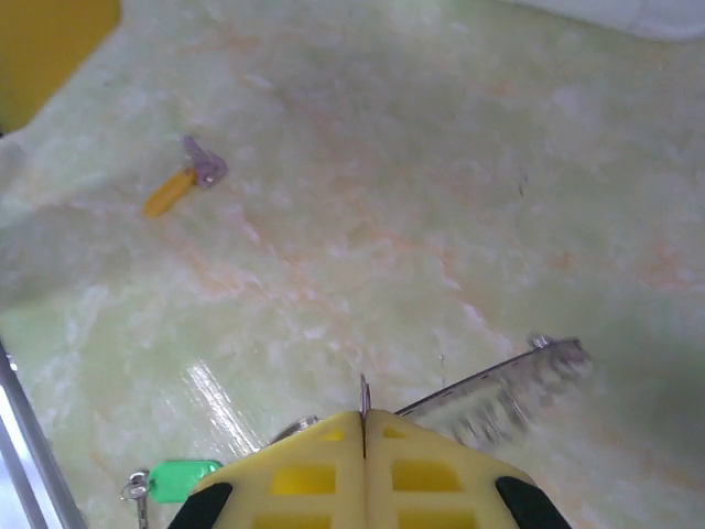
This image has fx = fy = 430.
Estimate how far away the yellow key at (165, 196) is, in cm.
31.3
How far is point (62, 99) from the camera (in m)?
0.370
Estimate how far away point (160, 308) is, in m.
0.288
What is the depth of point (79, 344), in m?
0.294
